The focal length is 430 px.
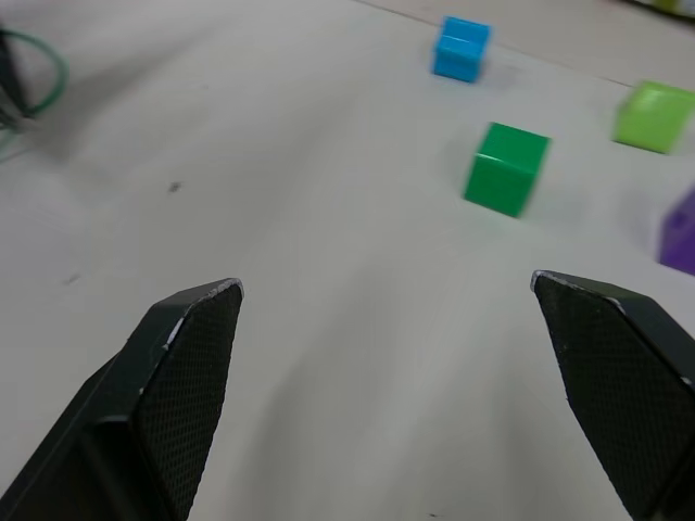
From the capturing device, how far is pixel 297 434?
5.36 inches

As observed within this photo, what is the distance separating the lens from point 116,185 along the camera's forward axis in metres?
0.212

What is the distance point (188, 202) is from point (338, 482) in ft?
0.465

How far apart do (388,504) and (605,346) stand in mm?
82

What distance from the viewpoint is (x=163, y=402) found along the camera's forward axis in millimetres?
62

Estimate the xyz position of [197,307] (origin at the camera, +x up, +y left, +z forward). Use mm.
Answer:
(-9, 27, 76)

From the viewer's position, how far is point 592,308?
0.256ft

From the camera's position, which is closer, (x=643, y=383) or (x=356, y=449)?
(x=643, y=383)

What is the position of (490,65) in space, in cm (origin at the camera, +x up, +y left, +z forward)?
(13.5, -10.1, 29.8)

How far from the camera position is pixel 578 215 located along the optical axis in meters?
0.209

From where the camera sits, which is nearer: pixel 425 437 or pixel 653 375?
pixel 653 375

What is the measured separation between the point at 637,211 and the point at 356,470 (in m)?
0.187

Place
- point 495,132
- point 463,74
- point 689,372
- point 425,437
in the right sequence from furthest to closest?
point 463,74 → point 495,132 → point 425,437 → point 689,372

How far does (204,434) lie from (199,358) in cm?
1.5

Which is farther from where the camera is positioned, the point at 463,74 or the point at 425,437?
the point at 463,74

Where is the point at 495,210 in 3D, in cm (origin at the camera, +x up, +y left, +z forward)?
(2.3, -7.3, 20.8)

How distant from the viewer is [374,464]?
13.1 cm

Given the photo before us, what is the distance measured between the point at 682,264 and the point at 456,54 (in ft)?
0.573

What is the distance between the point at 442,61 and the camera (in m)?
0.277

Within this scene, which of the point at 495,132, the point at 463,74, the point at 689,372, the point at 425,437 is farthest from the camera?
the point at 463,74

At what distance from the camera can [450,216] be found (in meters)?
0.207

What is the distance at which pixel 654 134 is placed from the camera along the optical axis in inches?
9.33

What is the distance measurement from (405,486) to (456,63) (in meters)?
0.250
